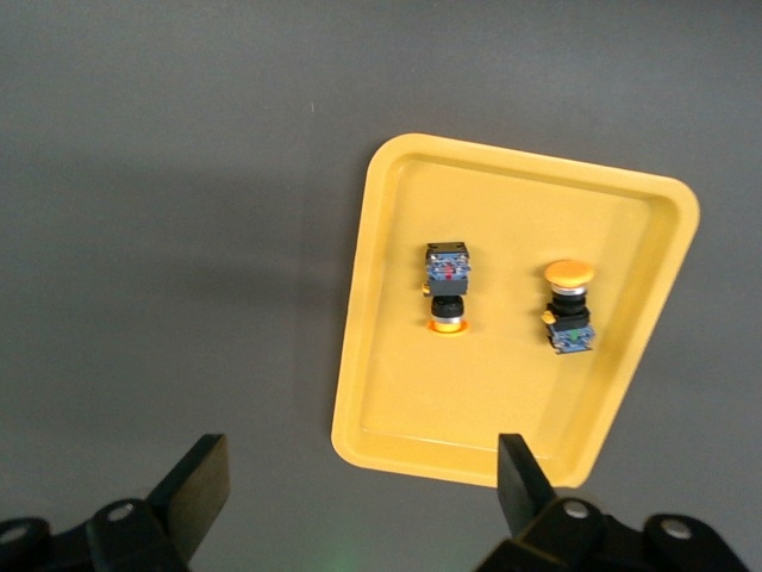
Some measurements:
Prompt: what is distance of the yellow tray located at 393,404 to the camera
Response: 47.4 centimetres.

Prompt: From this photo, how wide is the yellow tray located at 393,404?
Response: 26.3 centimetres.

